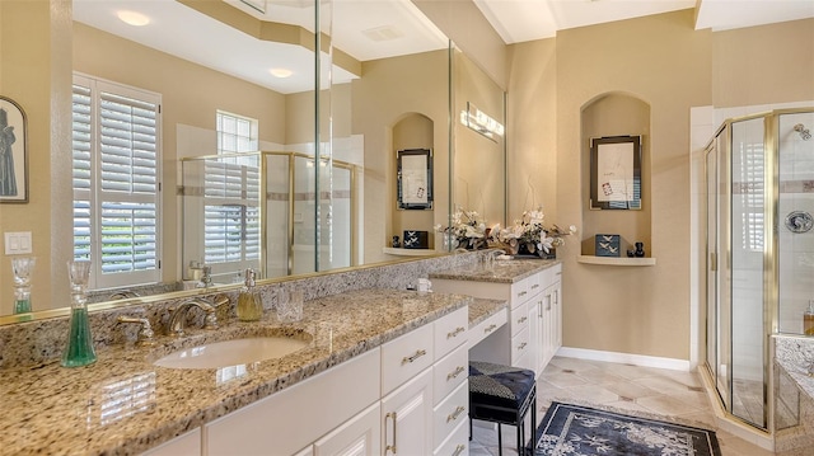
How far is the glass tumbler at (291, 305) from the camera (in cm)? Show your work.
Opposite edges: (290, 290), (290, 322)
Physical span ≈ 10.8 cm
Span in the image = 322 - 290 = 32 px
Focal length ≈ 470 px
Distance from the camera = focal length × physical span / span in the image = 470 × 10.8 / 32 = 158.6 cm
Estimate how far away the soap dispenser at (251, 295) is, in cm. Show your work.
Opposite edges: (250, 268), (249, 321)
Physical span ≈ 17.4 cm
Span in the image = √((250 - 249)² + (321 - 268)²) = 53 px
Distance from the camera = focal length × physical span / span in the image = 470 × 17.4 / 53 = 154.3 cm
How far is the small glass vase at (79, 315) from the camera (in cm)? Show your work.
Opposite edges: (79, 260), (78, 366)
Physical span ≈ 23.9 cm
Span in the image = √((79 - 78)² + (366 - 260)²) = 106 px
Distance from the camera = focal length × physical span / span in the image = 470 × 23.9 / 106 = 106.0 cm
